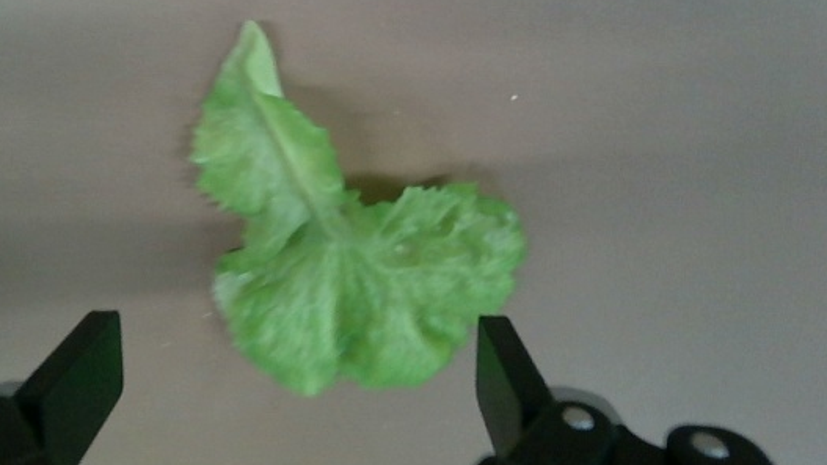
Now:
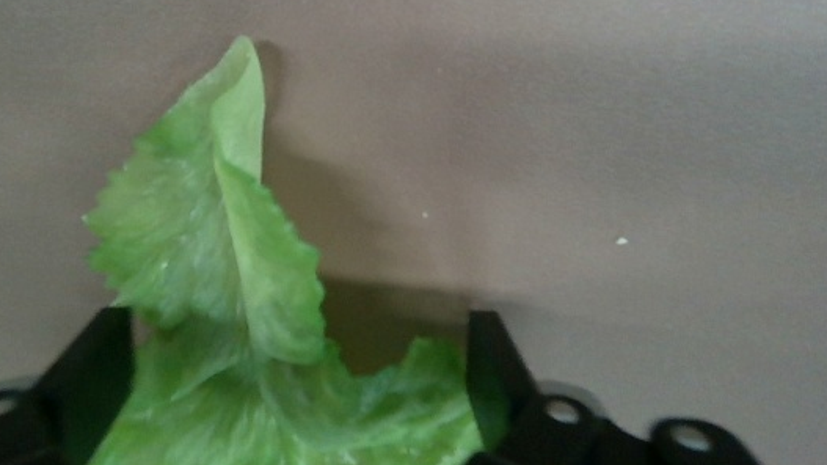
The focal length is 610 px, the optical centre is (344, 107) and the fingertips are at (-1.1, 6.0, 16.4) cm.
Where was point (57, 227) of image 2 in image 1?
[166, 174]
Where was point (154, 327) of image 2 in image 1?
[248, 214]
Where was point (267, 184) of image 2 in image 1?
[289, 100]
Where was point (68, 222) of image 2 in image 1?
[173, 169]
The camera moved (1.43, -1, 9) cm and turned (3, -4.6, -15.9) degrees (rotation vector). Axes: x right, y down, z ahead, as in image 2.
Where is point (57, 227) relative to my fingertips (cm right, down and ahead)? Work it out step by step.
Match in image 1: (166, 174)
Lens distortion: small
Without the rotation = (166, 174) rotated by (-3, 4.6, 15.9) degrees = (201, 160)
Shift in x = 201 - 57 = 144 px
Pixels from centre = 201 - 344 = -143 px
Depth = (focal length · move right - pixels from centre · move ahead) / shift = (610 · 1.43 - (-143) · 9) / 144 = (872.3 - (-1287)) / 144 = 2159.3 / 144 = 15.0 cm
Right of the camera = (x - centre x) · depth / focal length = (57 - 344) · 15.0 / 610 = -7.1 cm
Down from the camera = (y - centre y) · depth / focal length = (227 - 107) · 15.0 / 610 = 3.0 cm
From the fingertips = (right, down, depth) - fingertips = (-7.1, 3.0, 15.0) - (-1.1, 6.0, 16.4) = (-6.0, -3.0, -1.4) cm
Is that point where the fingertips would close? no
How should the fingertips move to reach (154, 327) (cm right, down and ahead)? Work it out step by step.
Match in image 1: (248, 214)
Lens distortion: small
Without the rotation = (248, 214) rotated by (-3, 4.6, 15.9) degrees = (267, 222)
Shift in x = 267 - 154 = 113 px
Pixels from centre = 267 - 344 = -77 px
Depth = (focal length · move right - pixels from centre · move ahead) / shift = (610 · 1.43 - (-77) · 9) / 113 = (872.3 - (-693)) / 113 = 1565.3 / 113 = 13.9 cm
Right of the camera = (x - centre x) · depth / focal length = (154 - 344) · 13.9 / 610 = -4.3 cm
Down from the camera = (y - centre y) · depth / focal length = (327 - 107) · 13.9 / 610 = 5.0 cm
From the fingertips = (right, down, depth) - fingertips = (-4.3, 5.0, 13.9) - (-1.1, 6.0, 16.4) = (-3.2, -1.0, -2.5) cm
Is that point where the fingertips would close? maybe
